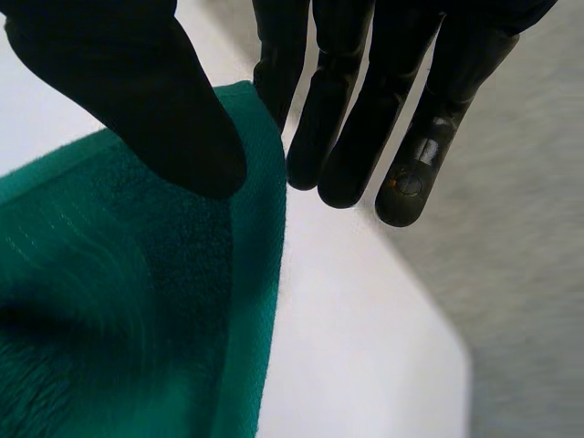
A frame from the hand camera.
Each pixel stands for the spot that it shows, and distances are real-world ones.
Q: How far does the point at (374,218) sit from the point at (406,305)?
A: ~17.0 cm
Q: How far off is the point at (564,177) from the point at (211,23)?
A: ~70.3 cm
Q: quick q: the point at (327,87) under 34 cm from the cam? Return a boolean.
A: true
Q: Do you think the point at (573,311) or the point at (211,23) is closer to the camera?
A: the point at (573,311)
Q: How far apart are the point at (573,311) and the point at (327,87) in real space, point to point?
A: ~66.3 cm
